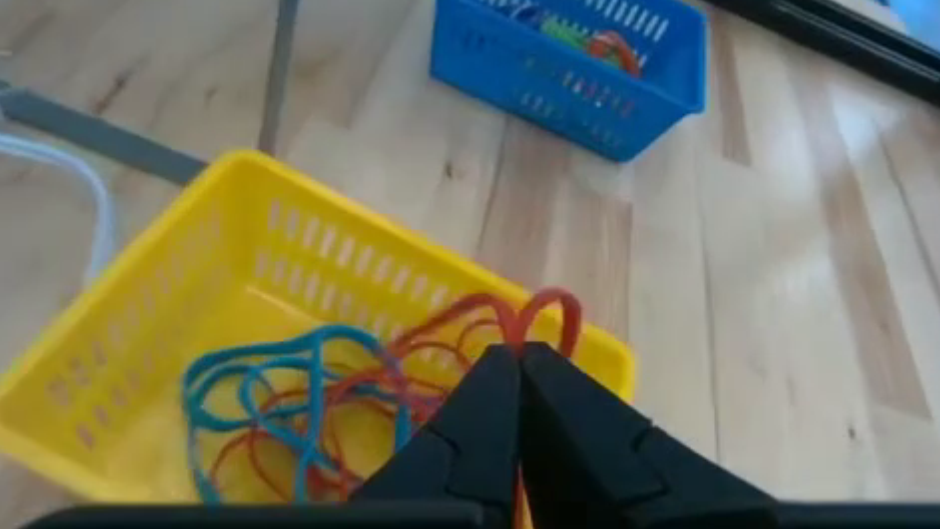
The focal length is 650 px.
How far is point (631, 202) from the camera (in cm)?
35.8
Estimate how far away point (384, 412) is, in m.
0.228
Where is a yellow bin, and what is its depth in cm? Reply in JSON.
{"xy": [266, 260], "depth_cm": 23.7}
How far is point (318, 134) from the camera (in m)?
0.310
